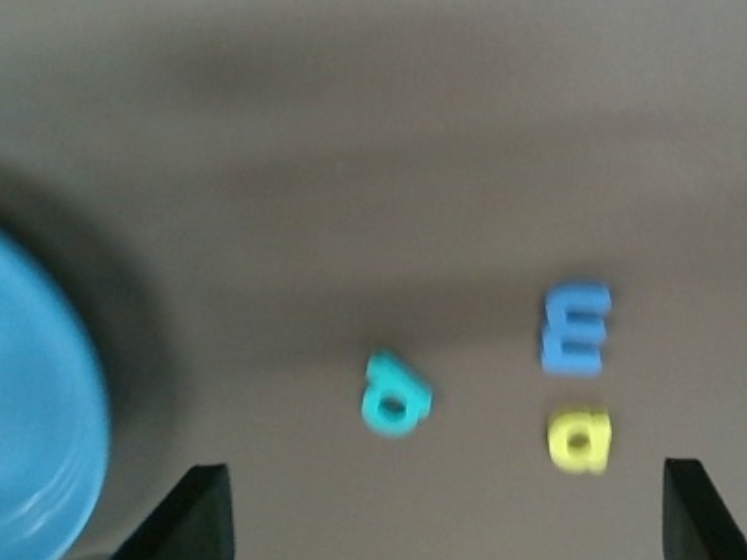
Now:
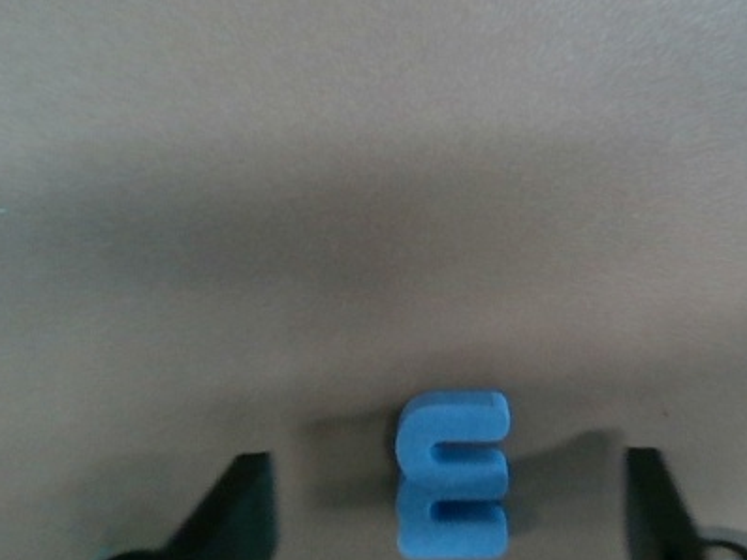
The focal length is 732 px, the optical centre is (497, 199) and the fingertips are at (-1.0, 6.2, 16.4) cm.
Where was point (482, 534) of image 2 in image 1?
[588, 362]
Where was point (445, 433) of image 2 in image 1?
[572, 307]
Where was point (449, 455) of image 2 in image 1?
[573, 320]
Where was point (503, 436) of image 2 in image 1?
[606, 310]
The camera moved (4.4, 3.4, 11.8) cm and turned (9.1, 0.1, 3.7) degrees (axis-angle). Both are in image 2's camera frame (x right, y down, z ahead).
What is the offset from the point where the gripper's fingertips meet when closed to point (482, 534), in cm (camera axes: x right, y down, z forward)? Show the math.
Same point in image 1: (588, 362)
Lens distortion: small
Without the rotation = (588, 362) rotated by (-9.1, -0.1, -3.7) degrees = (606, 483)
Shift in x = 606 - 482 = 124 px
Pixels from centre = 606 - 497 = 109 px
Depth = (focal length * move right - pixels from centre * move ahead) / shift = (732 * 4.4 - 109 * 11.8) / 124 = (3220.8 - 1286.2) / 124 = 1934.6 / 124 = 15.6 cm
Right of the camera = (x - centre x) * depth / focal length = (482 - 497) * 15.6 / 732 = -0.3 cm
Down from the camera = (y - centre y) * depth / focal length = (534 - 199) * 15.6 / 732 = 7.1 cm
From the fingertips = (right, down, depth) - fingertips = (-0.3, 7.1, 15.6) - (-1.0, 6.2, 16.4) = (0.7, 0.9, -0.8) cm
If I closed now, would that point be between the fingertips? yes
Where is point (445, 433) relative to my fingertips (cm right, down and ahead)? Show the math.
Same point in image 1: (572, 307)
Lens distortion: small
Without the rotation = (572, 307) rotated by (-9.1, -0.1, -3.7) degrees = (584, 424)
Shift in x = 584 - 445 = 139 px
Pixels from centre = 584 - 497 = 87 px
Depth = (focal length * move right - pixels from centre * move ahead) / shift = (732 * 4.4 - 87 * 11.8) / 139 = (3220.8 - 1026.6) / 139 = 2194.2 / 139 = 15.8 cm
Right of the camera = (x - centre x) * depth / focal length = (445 - 497) * 15.8 / 732 = -1.1 cm
Down from the camera = (y - centre y) * depth / focal length = (433 - 199) * 15.8 / 732 = 5.1 cm
From the fingertips = (right, down, depth) - fingertips = (-1.1, 5.1, 15.8) - (-1.0, 6.2, 16.4) = (-0.1, -1.1, -0.6) cm
If I closed now, would that point be between the fingertips? maybe
